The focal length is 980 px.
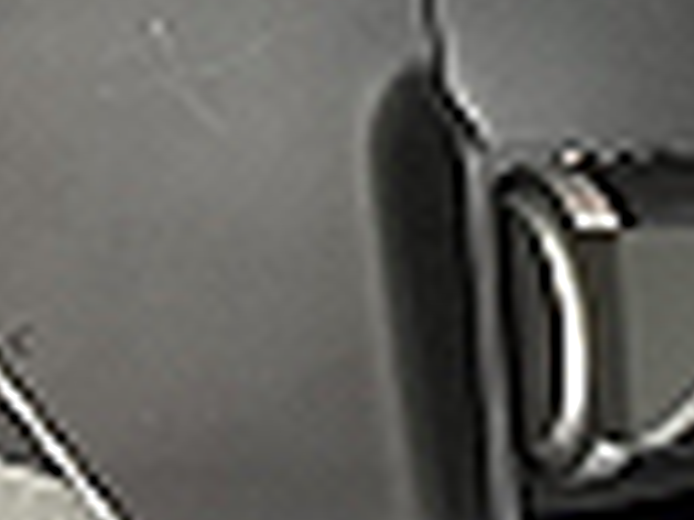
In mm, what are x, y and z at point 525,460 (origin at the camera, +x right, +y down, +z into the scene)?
(72, 80, 394)

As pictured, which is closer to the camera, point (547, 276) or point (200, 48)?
point (547, 276)

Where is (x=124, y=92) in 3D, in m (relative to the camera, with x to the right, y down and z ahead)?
(-0.090, -0.069, 0.409)

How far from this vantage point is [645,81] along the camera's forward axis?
1.635 feet

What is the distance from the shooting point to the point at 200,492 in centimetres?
39.5

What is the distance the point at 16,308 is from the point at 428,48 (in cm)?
20.3

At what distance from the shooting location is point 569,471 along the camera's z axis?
0.370m

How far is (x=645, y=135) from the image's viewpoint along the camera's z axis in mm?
493

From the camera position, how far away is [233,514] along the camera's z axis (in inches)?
15.61

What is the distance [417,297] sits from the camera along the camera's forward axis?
41.0 cm

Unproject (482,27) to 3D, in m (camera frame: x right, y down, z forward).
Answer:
(0.068, -0.117, 0.481)

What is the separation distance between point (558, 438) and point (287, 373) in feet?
0.368

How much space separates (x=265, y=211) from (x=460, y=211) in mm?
82

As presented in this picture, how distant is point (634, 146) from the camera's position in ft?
1.604

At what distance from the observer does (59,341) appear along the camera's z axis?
394 mm

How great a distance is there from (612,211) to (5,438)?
0.262m

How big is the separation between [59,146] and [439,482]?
0.671ft

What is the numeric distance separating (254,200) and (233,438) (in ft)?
0.316

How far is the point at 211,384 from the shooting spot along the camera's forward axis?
1.315 ft
